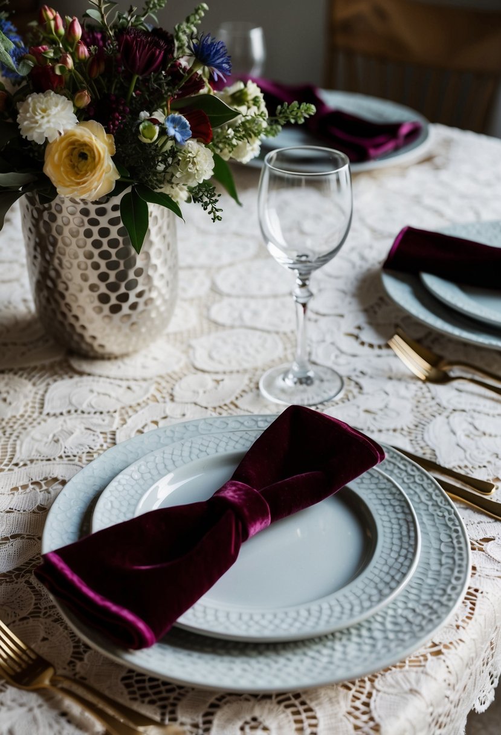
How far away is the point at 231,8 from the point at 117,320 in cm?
284

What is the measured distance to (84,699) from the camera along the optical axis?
444 mm

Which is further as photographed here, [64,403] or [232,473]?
[64,403]

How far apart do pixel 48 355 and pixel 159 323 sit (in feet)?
0.46

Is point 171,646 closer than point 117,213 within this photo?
Yes

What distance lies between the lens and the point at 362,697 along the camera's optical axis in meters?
0.46

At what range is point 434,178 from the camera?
4.31 feet

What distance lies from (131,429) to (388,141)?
819 mm

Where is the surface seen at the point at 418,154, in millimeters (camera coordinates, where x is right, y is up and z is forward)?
(305, 386, 1308)

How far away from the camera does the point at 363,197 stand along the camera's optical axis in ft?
4.05

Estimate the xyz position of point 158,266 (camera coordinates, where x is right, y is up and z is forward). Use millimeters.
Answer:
(-103, 112, 804)

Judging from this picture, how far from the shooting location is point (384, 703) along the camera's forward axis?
0.45 m

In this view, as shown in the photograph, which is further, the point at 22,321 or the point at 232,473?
the point at 22,321

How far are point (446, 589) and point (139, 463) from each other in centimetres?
27

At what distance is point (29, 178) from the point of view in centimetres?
69

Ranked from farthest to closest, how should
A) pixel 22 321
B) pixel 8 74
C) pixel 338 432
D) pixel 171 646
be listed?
1. pixel 22 321
2. pixel 8 74
3. pixel 338 432
4. pixel 171 646

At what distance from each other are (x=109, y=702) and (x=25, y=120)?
0.49 m

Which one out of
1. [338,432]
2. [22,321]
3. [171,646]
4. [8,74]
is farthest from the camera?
[22,321]

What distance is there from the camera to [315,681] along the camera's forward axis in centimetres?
43

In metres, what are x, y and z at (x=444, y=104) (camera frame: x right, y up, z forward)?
(0.54, 0.74, 2.02)

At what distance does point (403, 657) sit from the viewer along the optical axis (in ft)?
1.46

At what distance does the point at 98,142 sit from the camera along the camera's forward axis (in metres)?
0.64

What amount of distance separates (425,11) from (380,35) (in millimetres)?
142
